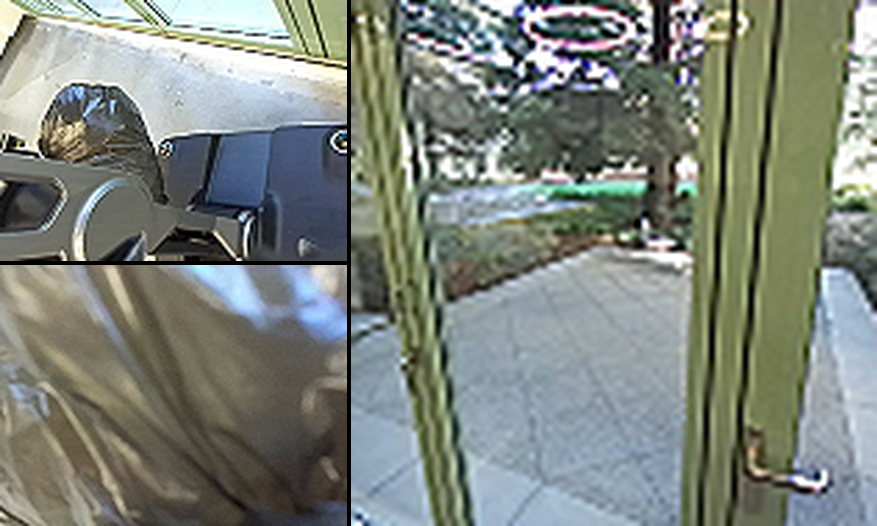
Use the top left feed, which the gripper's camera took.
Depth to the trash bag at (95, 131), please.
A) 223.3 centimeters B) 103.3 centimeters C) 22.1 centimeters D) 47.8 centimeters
D
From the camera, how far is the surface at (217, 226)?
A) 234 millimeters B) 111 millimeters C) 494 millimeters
C
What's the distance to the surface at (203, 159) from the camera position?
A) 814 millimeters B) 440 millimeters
A
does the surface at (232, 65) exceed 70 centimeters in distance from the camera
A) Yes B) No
A
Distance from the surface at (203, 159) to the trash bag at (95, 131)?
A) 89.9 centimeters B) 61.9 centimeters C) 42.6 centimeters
C
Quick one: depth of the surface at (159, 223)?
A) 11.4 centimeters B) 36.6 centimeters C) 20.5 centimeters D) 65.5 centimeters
B
